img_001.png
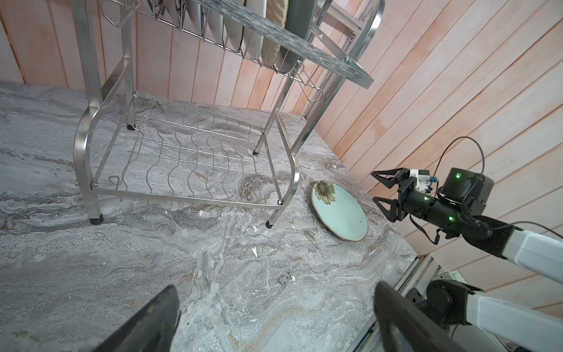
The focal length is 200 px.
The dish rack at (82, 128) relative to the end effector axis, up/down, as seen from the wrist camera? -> To line the gripper up with the dish rack at (82, 128) in its own frame, it must move 3 centimeters up.
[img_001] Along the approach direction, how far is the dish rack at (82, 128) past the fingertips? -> The forward distance from the fingertips along the gripper's axis to the dish rack at (82, 128) is 19 centimeters.
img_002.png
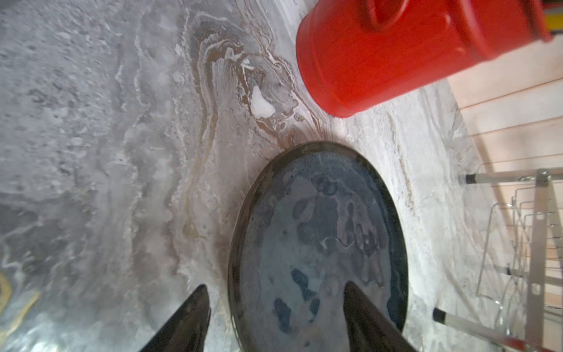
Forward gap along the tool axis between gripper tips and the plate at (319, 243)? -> The forward offset of the plate at (319, 243) from the gripper's fingertips along the approach axis is 6 centimeters.
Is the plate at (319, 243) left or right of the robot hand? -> Horizontally, the plate at (319, 243) is offset from the gripper to the right.
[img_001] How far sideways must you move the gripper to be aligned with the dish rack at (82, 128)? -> The side-to-side move that centers the gripper on the dish rack at (82, 128) is 23 centimeters to the left.
